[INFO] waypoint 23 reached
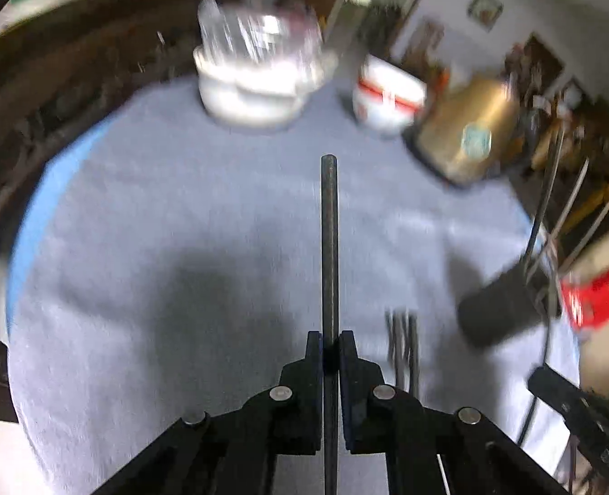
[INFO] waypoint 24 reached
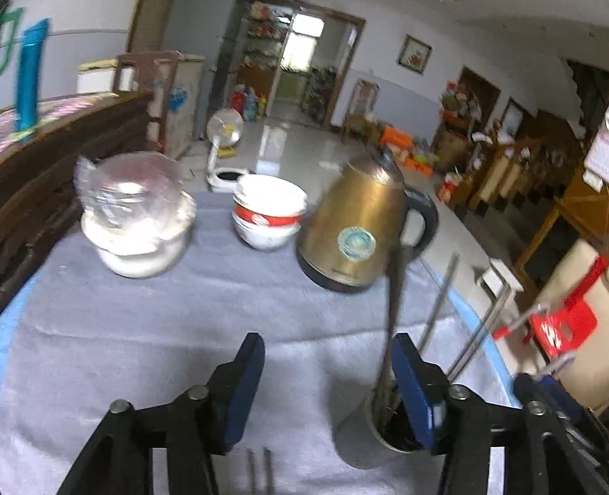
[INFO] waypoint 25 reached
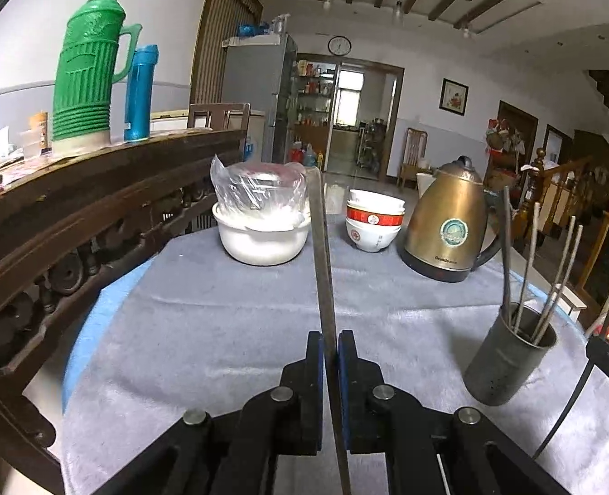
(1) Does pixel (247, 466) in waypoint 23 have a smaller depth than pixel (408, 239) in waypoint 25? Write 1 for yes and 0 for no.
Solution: 1
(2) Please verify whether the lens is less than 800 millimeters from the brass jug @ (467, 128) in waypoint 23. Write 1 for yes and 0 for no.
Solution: 1
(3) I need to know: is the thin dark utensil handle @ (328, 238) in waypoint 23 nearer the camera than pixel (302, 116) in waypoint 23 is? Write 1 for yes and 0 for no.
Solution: 1
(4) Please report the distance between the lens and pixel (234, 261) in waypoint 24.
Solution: around 462 millimeters
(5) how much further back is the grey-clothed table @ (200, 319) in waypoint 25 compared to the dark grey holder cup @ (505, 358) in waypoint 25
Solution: around 121 millimeters
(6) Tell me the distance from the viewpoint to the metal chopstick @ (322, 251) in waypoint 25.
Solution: around 100 millimeters
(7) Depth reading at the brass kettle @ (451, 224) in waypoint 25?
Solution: around 446 millimeters
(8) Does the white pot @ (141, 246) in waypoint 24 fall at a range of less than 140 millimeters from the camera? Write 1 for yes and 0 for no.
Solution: 0
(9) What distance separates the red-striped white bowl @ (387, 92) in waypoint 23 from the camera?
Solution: around 384 millimeters
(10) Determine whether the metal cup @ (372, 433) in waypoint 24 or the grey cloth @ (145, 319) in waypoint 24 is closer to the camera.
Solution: the metal cup
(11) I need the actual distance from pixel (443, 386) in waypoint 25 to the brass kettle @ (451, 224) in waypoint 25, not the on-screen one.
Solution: around 292 millimeters
